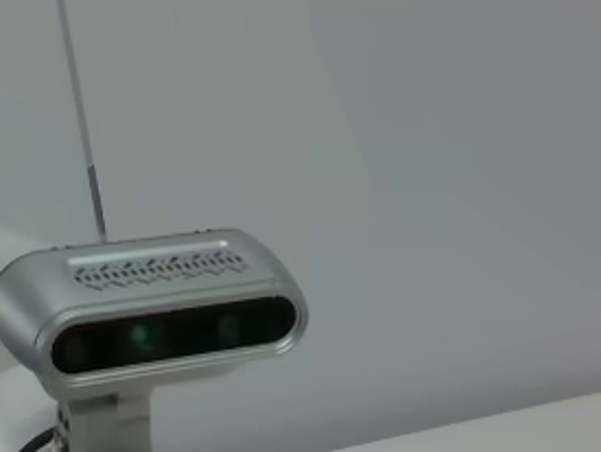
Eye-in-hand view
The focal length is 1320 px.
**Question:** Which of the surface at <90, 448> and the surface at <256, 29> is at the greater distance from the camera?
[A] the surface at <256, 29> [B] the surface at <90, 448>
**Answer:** [A]

